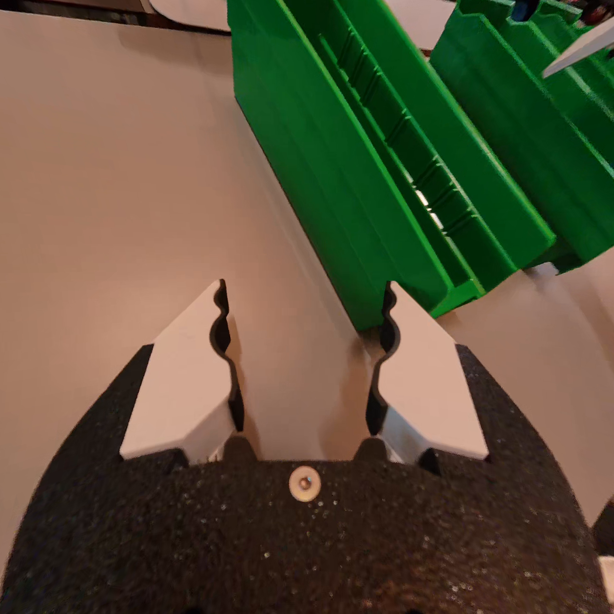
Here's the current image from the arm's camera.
<question>What's the z-distance of the spot at 572,90 from the camera?</question>
<answer>The depth is 273 mm.</answer>
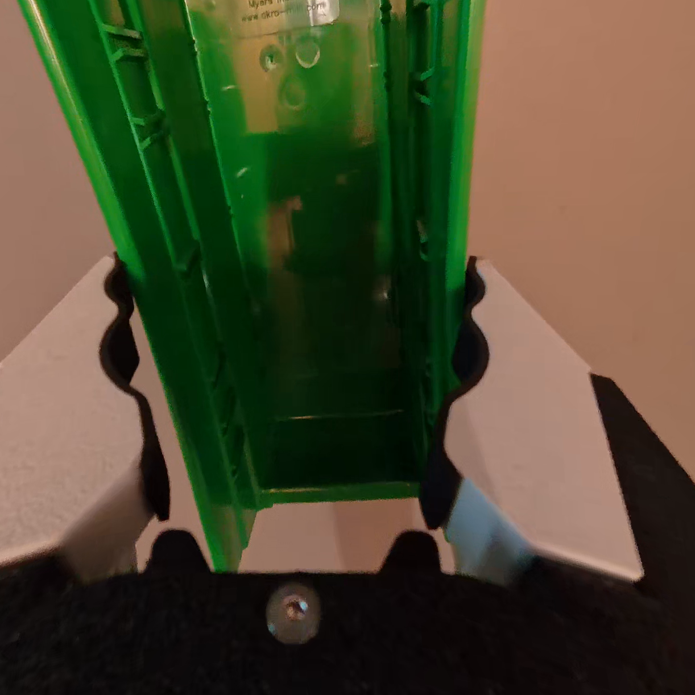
<question>What's the z-distance of the long green bin at 284,166 from the camera?</question>
<answer>The depth is 181 mm.</answer>
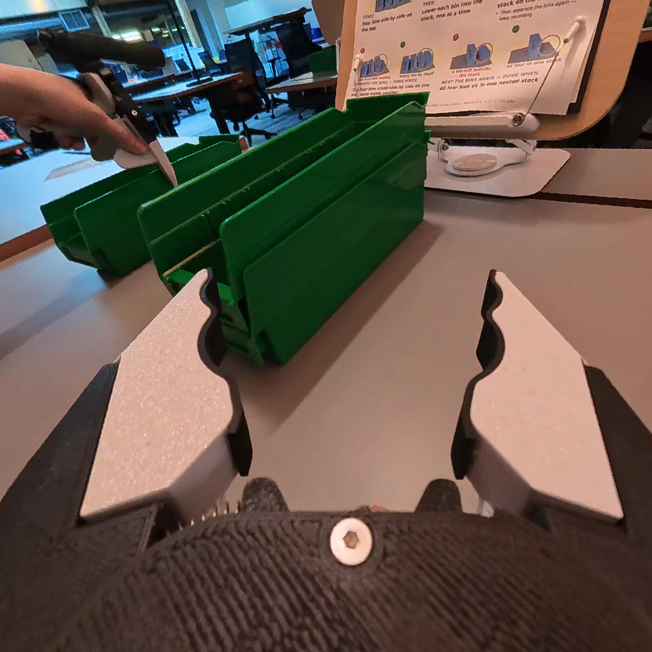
<question>What's the z-distance of the spot at 448,2 from the camera?</question>
<answer>The depth is 348 mm.</answer>
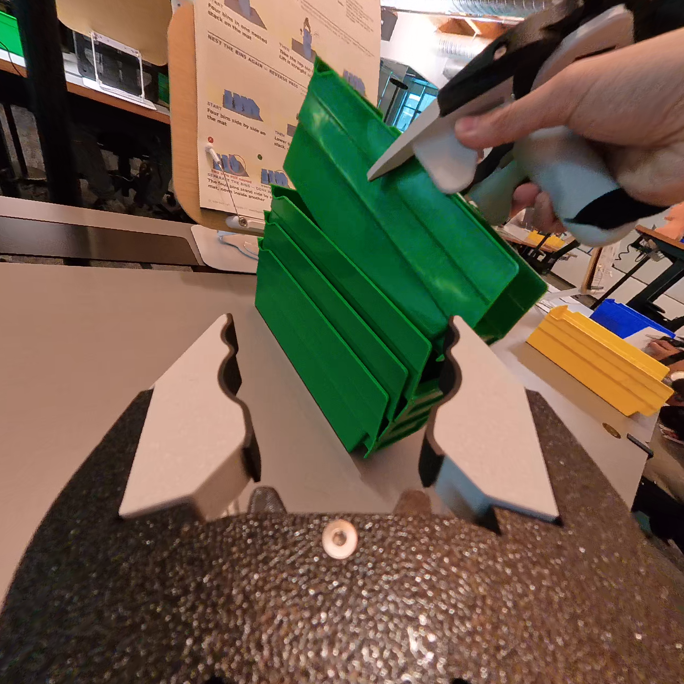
<question>What's the z-distance of the green bin at 403,237 from the camera?</question>
<answer>The depth is 219 mm.</answer>
